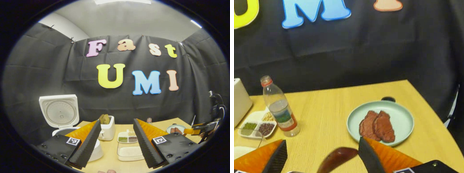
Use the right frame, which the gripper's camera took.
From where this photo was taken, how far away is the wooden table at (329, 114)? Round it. Around 0.50 meters.
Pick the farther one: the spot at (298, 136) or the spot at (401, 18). The spot at (401, 18).
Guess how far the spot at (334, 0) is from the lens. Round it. Around 0.58 meters.
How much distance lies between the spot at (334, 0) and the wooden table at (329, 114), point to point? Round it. Around 0.59 meters.
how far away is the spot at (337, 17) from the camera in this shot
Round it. Around 0.62 meters.
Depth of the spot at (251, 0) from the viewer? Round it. Around 0.51 meters.
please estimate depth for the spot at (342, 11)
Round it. Around 0.61 meters.
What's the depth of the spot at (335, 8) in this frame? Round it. Around 0.60 meters.
